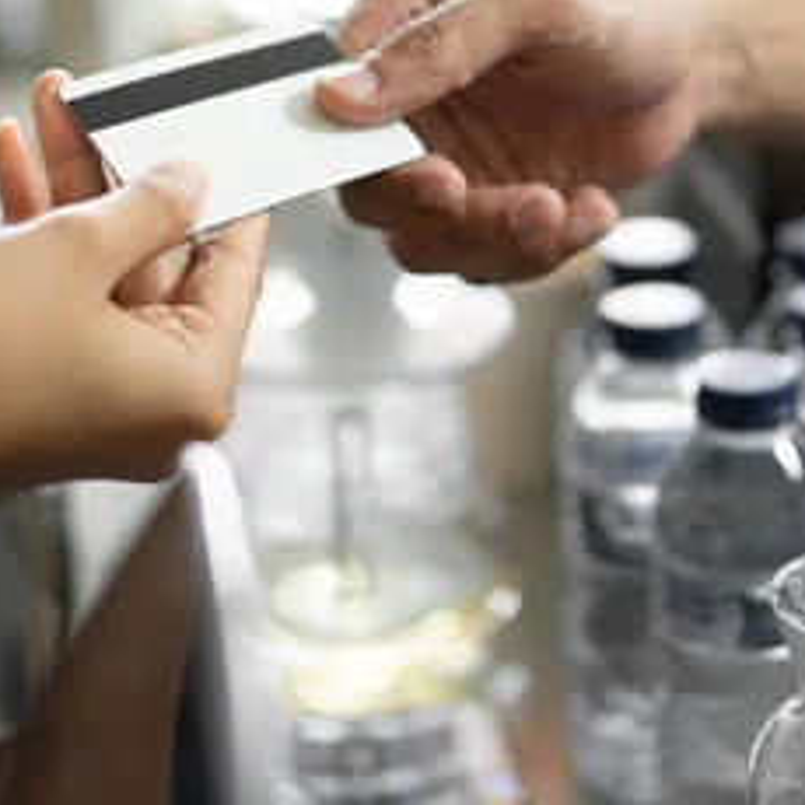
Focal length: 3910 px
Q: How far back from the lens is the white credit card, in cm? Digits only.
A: 110
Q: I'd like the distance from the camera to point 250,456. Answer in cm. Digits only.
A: 136
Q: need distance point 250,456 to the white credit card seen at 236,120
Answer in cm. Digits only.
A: 29
